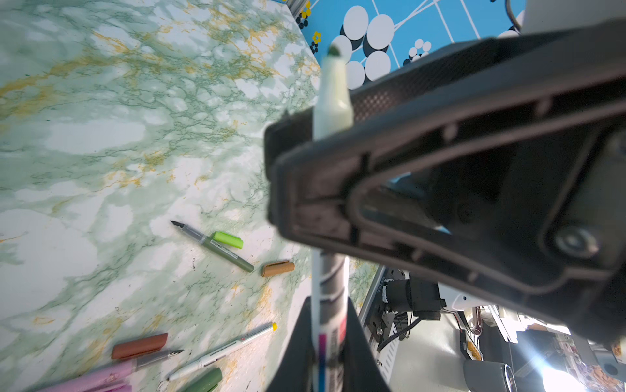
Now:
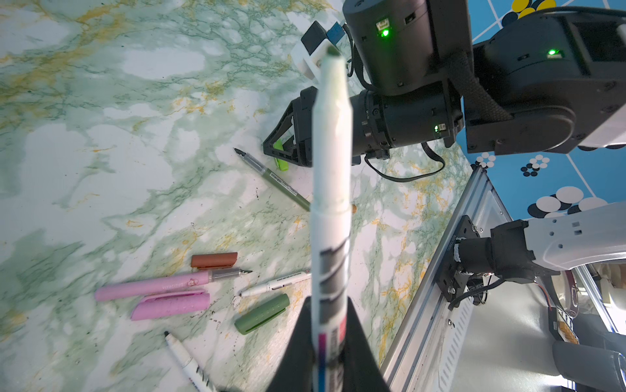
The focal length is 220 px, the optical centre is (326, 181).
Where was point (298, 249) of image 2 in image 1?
[235, 316]
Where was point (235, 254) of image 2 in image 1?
[164, 335]
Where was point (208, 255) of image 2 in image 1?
[133, 342]
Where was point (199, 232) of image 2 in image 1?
[124, 317]
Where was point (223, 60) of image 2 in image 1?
[165, 129]
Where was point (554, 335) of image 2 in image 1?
[464, 355]
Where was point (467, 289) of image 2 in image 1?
[393, 327]
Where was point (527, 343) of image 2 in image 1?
[444, 365]
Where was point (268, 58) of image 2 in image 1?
[214, 125]
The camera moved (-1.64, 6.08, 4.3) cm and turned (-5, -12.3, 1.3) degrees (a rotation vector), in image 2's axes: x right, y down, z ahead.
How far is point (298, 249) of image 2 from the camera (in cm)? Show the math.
Same point in image 1: (235, 316)
Lens distortion: small, but non-square pixels can throw off triangulation
Depth by eye ≈ 28.1 cm
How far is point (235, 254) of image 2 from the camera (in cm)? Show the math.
Same point in image 1: (164, 335)
Lens distortion: small, but non-square pixels can throw off triangulation
Depth by eye ≈ 23.2 cm
